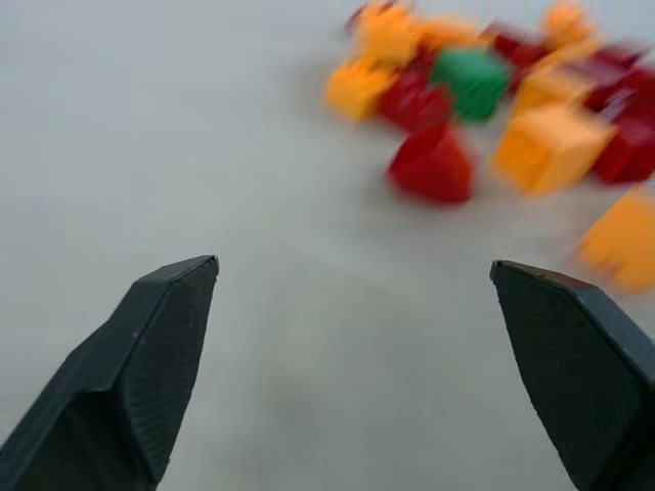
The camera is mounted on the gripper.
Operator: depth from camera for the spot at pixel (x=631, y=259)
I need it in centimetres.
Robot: 16.1 centimetres.
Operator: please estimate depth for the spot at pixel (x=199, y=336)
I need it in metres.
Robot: 0.088 metres.
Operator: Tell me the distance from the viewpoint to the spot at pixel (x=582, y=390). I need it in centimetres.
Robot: 6.8 centimetres.
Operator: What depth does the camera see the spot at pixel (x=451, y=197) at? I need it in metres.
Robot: 0.188 metres.
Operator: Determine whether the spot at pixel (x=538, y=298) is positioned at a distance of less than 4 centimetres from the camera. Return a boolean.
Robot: False
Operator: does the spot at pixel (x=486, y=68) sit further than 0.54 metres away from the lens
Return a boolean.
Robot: False
